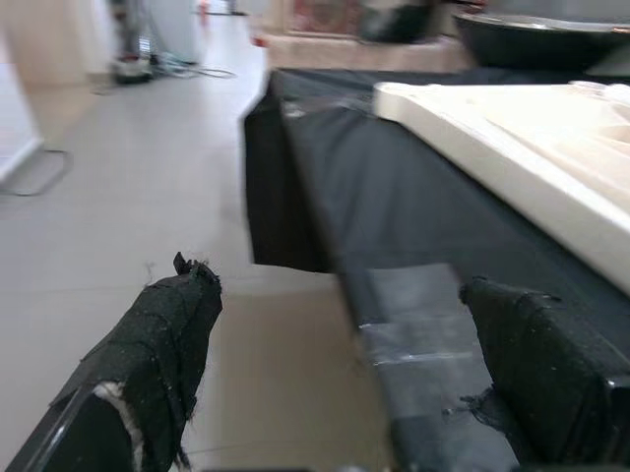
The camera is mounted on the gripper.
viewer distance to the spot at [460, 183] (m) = 0.352
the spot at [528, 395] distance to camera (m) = 0.076
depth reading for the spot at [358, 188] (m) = 0.331
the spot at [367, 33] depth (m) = 0.923
